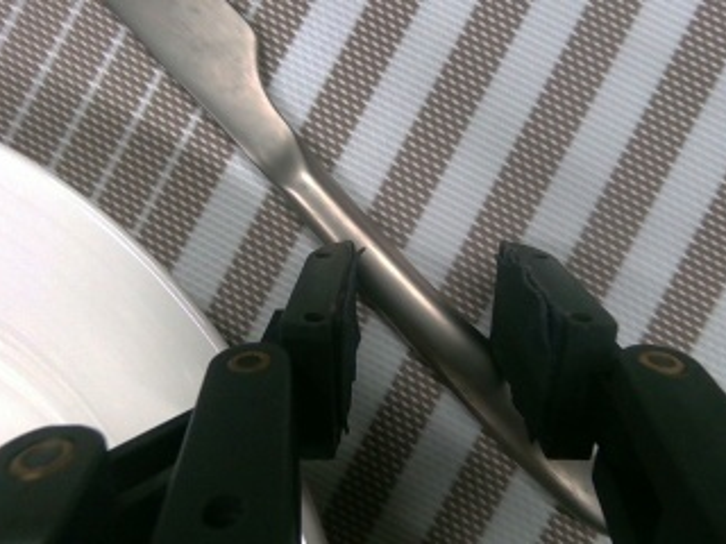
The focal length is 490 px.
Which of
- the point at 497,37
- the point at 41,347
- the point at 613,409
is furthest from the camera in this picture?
the point at 497,37

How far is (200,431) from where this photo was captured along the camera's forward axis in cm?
5.2

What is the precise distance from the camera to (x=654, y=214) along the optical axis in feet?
0.347

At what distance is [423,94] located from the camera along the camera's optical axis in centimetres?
11.0

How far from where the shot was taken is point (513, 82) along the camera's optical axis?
0.356ft

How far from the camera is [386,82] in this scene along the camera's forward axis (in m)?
0.111

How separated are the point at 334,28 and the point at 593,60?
0.192ft

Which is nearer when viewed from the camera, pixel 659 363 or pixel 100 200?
pixel 659 363

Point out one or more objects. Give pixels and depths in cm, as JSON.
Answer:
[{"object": "steel knife", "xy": [248, 103], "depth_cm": 11.2}, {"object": "striped placemat", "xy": [643, 146], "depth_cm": 10.6}, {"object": "white plate", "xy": [19, 282], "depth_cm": 8.3}]

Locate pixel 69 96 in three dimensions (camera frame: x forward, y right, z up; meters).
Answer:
(0.117, -0.068, 0.041)

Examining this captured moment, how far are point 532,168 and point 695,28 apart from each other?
0.048 meters

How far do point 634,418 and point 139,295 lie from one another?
73 mm

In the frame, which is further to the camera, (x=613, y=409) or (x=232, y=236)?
(x=232, y=236)

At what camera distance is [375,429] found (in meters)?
0.111

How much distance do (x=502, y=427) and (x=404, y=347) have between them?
2.7 centimetres

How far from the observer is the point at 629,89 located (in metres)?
0.106

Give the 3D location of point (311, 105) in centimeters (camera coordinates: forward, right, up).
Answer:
(11.2, -1.1, 3.8)

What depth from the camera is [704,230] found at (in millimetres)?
105
